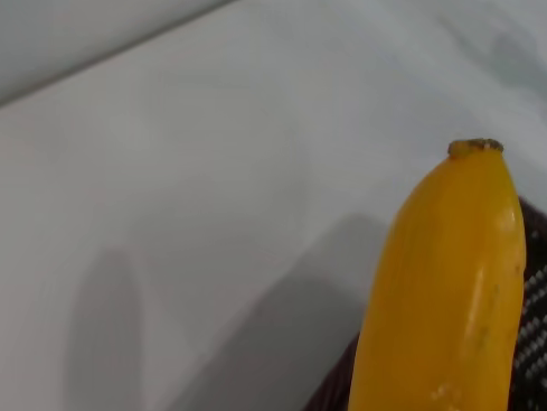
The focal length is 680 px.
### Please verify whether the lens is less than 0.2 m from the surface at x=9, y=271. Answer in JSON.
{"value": false}

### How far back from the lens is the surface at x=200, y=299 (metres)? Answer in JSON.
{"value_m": 0.401}

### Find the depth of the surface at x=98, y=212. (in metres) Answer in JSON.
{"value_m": 0.404}

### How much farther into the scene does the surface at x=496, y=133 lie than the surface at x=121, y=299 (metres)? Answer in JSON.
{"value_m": 0.198}

